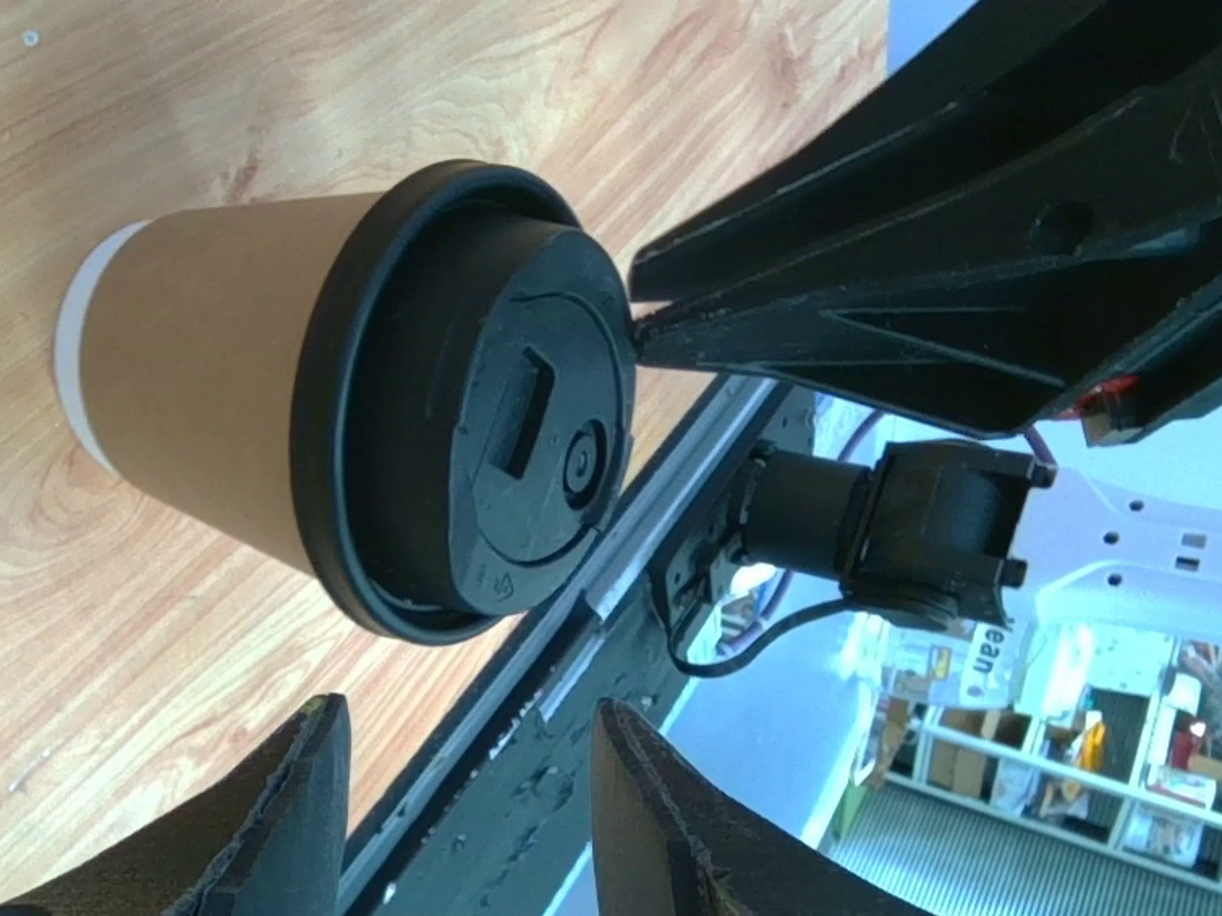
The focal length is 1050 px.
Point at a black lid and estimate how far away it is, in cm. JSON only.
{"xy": [463, 385], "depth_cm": 16.3}
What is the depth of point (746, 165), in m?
0.494
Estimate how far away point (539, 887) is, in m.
0.484
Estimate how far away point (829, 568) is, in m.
0.538
